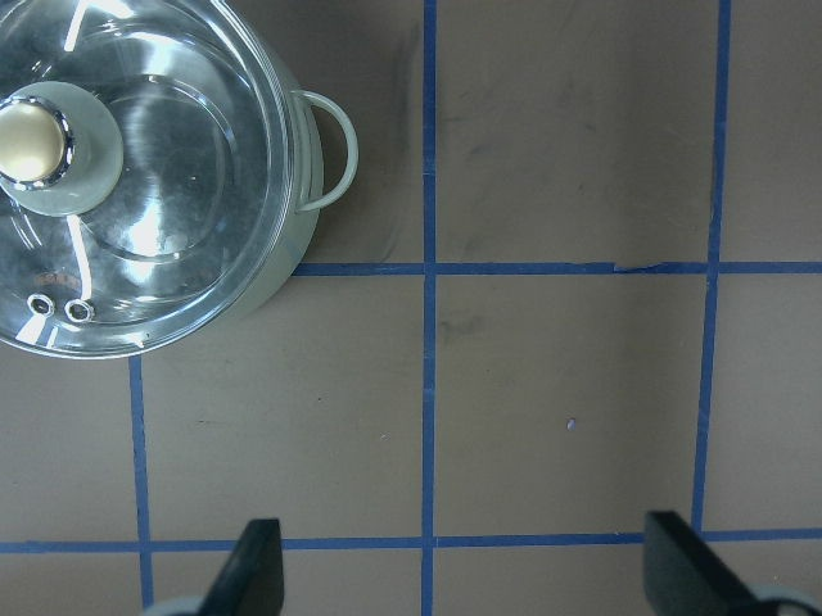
Approach-axis distance from fingertips to the lid located at x=147, y=146, please. [inches] ~9.1 inches.
Alignment to the lid located at x=147, y=146, two components please: lateral and vertical. [inches] Left by 7.2 inches, then up by 5.5 inches.
